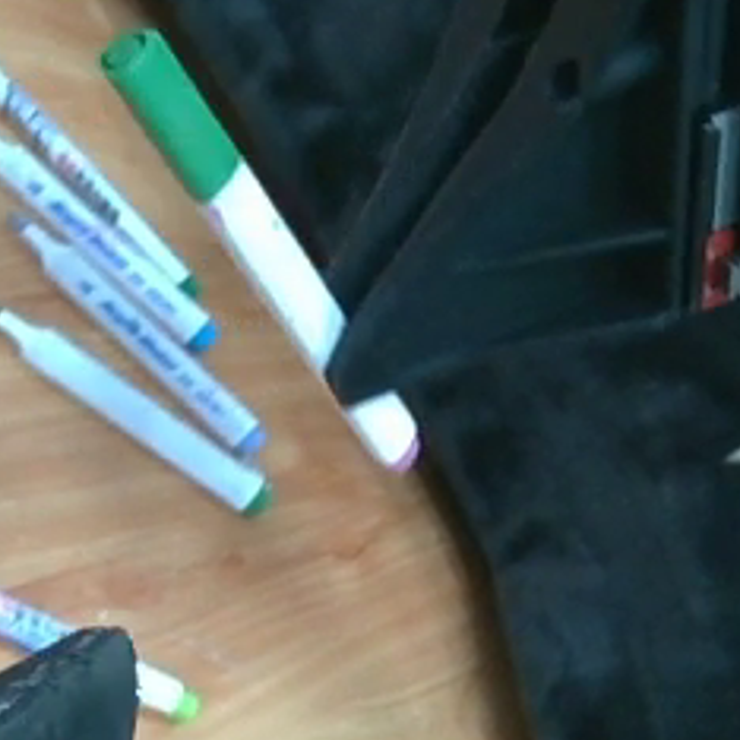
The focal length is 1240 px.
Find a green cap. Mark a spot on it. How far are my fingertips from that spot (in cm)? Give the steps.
Where the fingertips would meet: at (475, 674), depth ≈ 14.9 cm
Green cap: at (140, 64), depth ≈ 21.0 cm
Forward = object depth − fingertip depth = 21.0 − 14.9 = 6.1 cm
Right of the fingertips ≈ -5.8 cm
Down from the fingertips ≈ -9.6 cm
Total distance = √(forward² + right² + down²) = √(6.1² + (-5.8)² + (-9.6)²) = 12.8 cm
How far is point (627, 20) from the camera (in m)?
0.23
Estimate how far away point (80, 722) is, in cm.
13.1
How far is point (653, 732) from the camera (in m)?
0.43
